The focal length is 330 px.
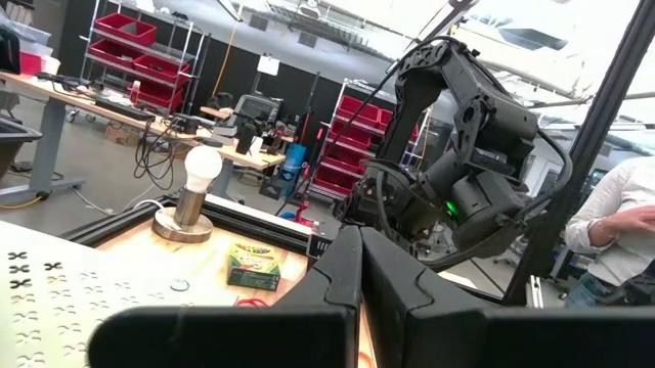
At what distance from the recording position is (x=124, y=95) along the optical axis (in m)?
2.353

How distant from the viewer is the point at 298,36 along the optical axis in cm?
444.1

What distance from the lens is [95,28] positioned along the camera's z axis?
4089 millimetres

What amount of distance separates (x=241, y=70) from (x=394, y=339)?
15.702 feet

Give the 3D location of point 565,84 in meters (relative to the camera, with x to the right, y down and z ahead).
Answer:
(2.846, -1.244, 3.966)

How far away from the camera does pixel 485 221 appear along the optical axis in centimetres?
31.5

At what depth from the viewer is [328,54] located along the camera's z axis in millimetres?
4470

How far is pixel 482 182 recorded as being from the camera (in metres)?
0.337

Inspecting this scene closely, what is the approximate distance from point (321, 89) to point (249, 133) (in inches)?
105.10

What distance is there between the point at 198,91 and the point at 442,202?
4.641 m

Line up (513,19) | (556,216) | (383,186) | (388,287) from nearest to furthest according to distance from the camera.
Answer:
(388,287) < (383,186) < (556,216) < (513,19)

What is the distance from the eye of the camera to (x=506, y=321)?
0.034m

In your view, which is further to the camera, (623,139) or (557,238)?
(623,139)

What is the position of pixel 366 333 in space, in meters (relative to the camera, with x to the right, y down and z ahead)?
(0.051, 0.205, 0.462)

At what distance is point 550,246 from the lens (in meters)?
0.645

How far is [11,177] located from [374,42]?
13.089 ft

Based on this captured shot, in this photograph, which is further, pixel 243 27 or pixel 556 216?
pixel 243 27
